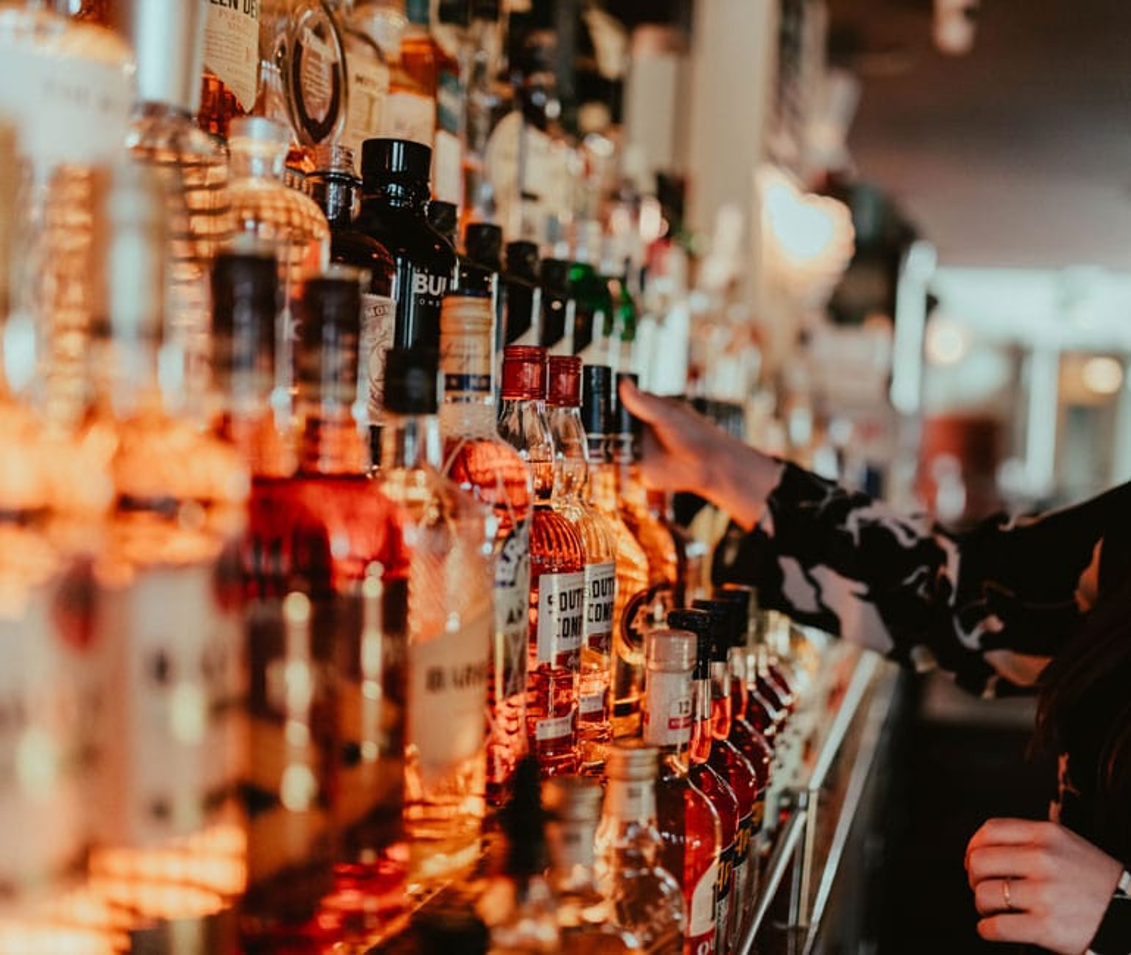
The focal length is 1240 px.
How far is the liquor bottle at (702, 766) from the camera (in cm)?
91.1
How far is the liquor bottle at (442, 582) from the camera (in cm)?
71.9
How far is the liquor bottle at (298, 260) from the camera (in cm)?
74.2
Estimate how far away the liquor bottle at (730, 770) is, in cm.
101.2
